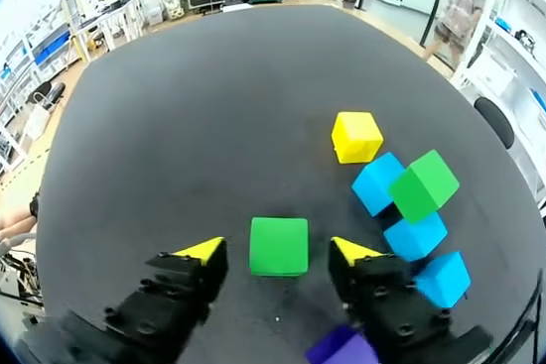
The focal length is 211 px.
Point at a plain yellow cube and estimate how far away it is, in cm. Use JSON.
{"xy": [358, 134], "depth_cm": 14.5}
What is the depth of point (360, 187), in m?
0.142
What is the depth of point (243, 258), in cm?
12.1
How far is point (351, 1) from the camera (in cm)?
284.5
